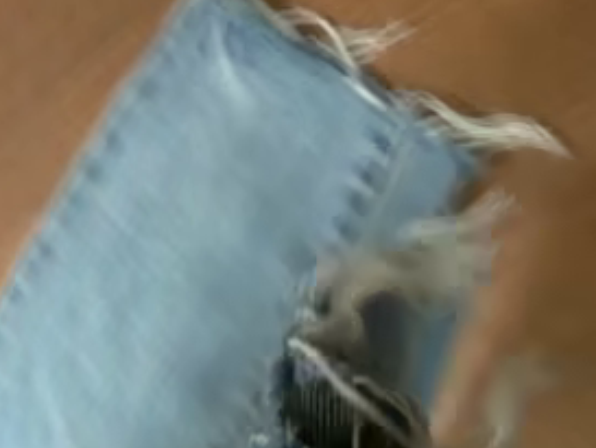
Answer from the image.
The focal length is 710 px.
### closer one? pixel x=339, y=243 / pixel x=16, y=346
pixel x=339, y=243

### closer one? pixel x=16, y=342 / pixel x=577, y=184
pixel x=577, y=184

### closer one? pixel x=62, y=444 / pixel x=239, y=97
pixel x=239, y=97

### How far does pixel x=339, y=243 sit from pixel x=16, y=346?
roughly 17.1 cm

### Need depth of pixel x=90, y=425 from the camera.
roughly 28.8 cm

